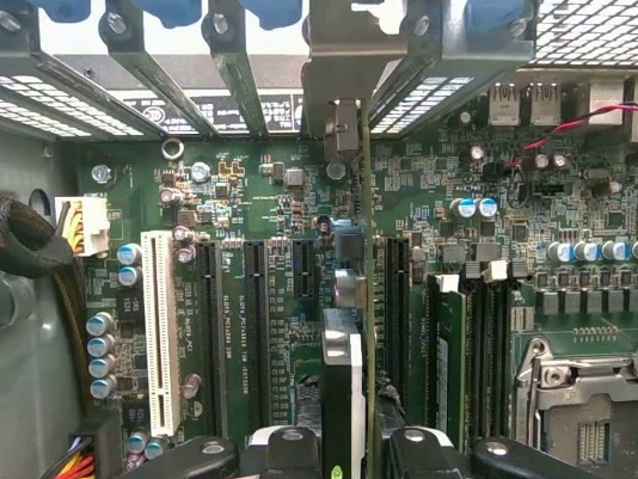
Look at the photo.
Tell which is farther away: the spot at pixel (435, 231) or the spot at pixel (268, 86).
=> the spot at pixel (435, 231)
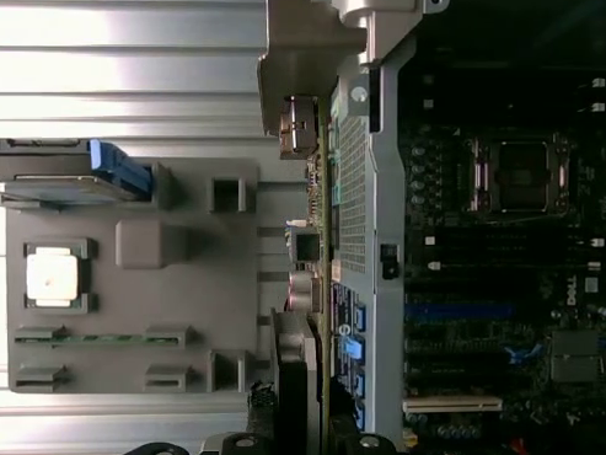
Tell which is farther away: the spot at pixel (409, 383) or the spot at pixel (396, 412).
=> the spot at pixel (409, 383)
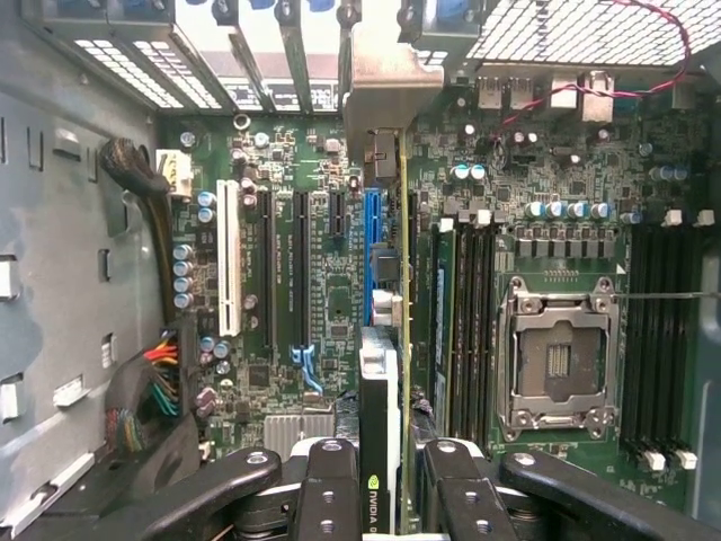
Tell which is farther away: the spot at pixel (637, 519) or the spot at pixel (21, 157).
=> the spot at pixel (21, 157)
